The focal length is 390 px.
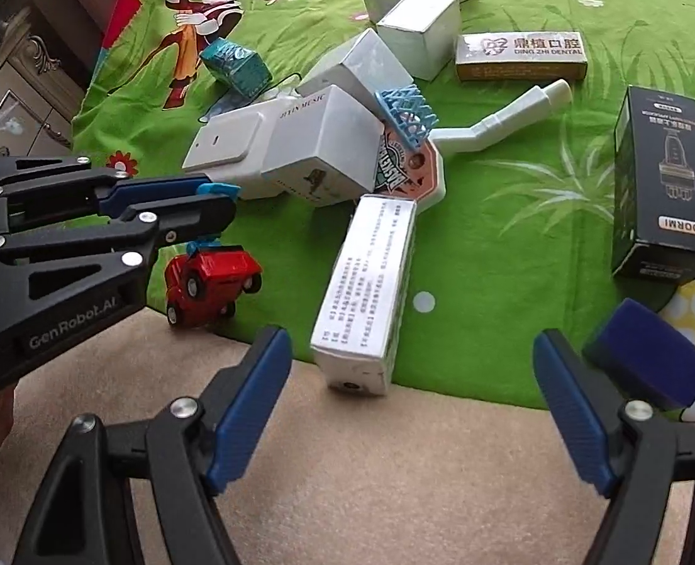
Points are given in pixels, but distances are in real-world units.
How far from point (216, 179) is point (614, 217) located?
0.21 m

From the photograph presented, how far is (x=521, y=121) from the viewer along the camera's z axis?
171mm

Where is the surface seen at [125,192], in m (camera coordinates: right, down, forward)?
(-0.097, -0.034, 0.144)

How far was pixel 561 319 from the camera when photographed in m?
0.14

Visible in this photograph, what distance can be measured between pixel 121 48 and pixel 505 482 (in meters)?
0.46

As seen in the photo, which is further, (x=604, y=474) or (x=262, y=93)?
(x=262, y=93)

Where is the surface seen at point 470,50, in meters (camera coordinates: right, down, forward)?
(0.069, -0.135, 0.188)

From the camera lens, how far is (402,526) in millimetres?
93

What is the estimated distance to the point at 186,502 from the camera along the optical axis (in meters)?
0.06

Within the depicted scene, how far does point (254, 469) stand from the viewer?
0.363 ft

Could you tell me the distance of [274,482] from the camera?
0.350 ft

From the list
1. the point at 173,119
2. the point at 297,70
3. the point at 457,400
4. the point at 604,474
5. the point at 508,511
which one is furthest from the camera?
the point at 173,119

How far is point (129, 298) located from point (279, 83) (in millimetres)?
215

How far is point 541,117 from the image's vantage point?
16.9 centimetres

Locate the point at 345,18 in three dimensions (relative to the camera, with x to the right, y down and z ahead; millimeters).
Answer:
(-10, -213, 265)

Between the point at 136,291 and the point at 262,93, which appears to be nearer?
the point at 136,291

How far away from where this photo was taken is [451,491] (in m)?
0.10

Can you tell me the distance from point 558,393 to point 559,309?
0.07 metres

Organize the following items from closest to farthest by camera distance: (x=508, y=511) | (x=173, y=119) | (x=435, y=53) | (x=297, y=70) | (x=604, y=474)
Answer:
(x=604, y=474) → (x=508, y=511) → (x=435, y=53) → (x=297, y=70) → (x=173, y=119)

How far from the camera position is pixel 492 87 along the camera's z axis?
193 mm

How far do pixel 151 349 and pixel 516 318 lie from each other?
0.544ft
